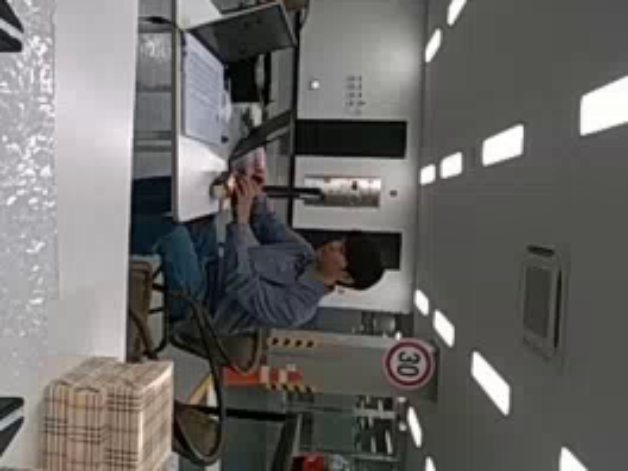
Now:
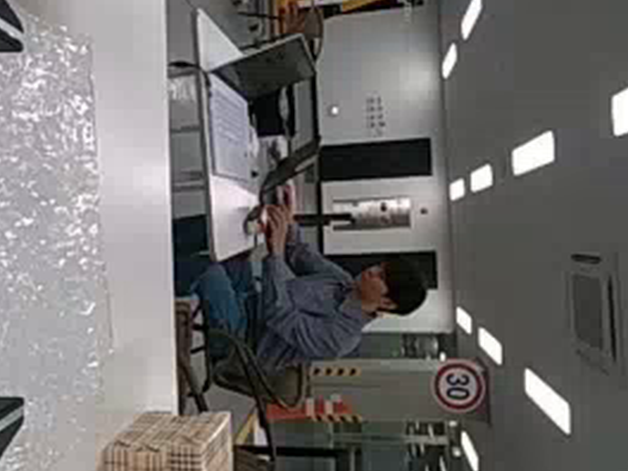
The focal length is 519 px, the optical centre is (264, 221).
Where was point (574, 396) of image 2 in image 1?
[515, 379]
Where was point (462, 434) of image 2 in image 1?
[409, 410]
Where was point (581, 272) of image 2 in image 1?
[535, 264]
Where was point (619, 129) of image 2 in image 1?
[585, 129]
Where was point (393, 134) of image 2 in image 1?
[371, 114]
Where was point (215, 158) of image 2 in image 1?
[185, 118]
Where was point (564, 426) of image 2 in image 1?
[504, 407]
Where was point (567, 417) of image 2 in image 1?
[507, 399]
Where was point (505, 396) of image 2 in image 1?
[452, 376]
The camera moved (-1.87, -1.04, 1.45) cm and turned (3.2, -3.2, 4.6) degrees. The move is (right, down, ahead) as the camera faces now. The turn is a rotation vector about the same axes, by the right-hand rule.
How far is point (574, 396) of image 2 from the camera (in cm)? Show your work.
Same point in image 1: (515, 379)
Lens distortion: small
Without the rotation = (515, 379) rotated by (-3.2, 3.2, -4.6) degrees = (571, 394)
Parallax in x = 571 - 574 = -3 px, too small to triangulate
Depth by eye ≈ 410.5 cm
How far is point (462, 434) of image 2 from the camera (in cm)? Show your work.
Same point in image 1: (409, 410)
Lens distortion: small
Without the rotation = (409, 410) rotated by (-3.2, 3.2, -4.6) degrees = (461, 433)
Parallax in x = 461 - 462 = -1 px, too small to triangulate
Depth by eye ≈ 811.6 cm
